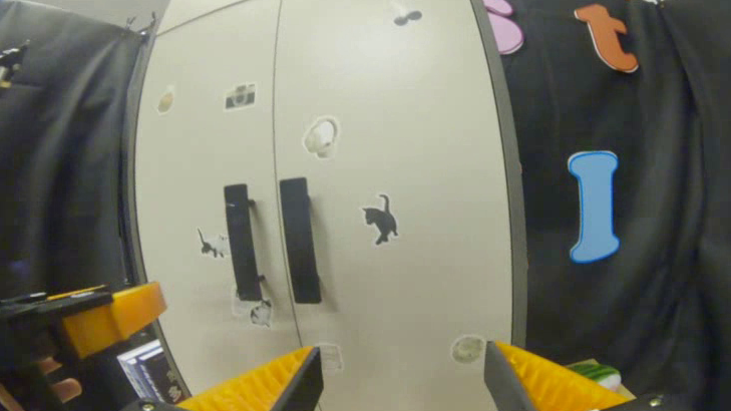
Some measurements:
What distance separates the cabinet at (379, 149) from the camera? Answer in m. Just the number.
0.333
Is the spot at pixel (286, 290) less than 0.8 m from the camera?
Yep.
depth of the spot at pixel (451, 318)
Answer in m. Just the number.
0.328
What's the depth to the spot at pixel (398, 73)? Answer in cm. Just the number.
32.6
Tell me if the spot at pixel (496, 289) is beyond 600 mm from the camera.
Nope.
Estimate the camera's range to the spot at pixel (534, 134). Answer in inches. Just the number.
25.3
